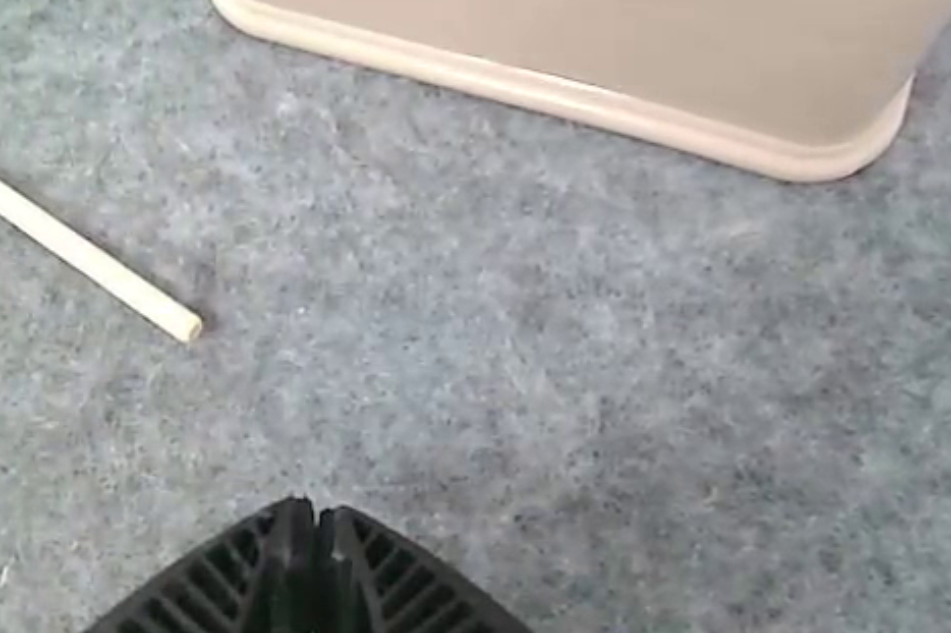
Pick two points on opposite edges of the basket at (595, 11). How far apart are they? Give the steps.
Actual size ≈ 12.7 cm
Edge pixels: (257, 36), (935, 36)
Size in the image = 935 − 257 = 678 px
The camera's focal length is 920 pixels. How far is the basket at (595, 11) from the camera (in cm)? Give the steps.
Distance from the camera = focal length × actual size / size in the image = 920 × 12.7 / 678 = 17.2 cm
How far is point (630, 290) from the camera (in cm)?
17.2
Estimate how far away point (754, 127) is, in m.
0.17
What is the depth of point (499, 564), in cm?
15.7
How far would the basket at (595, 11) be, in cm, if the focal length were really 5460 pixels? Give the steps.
Distance from the camera = focal length × actual size / size in the image = 5460 × 12.7 / 678 = 102.3 cm
